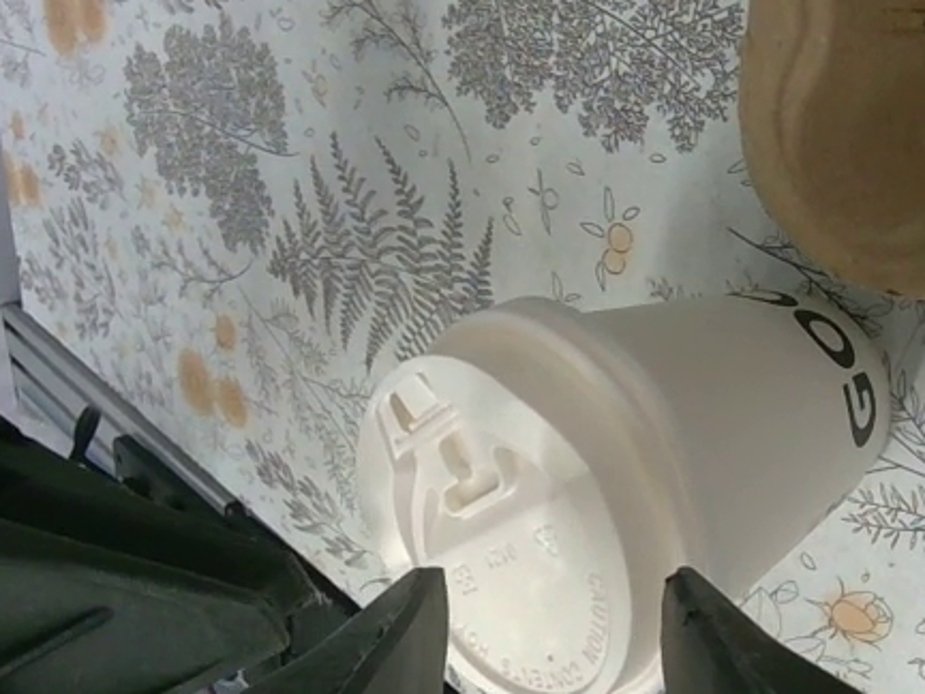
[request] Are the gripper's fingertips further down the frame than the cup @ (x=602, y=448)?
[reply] Yes.
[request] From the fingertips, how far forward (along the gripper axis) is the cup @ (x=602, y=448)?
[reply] Estimated 1 inch.
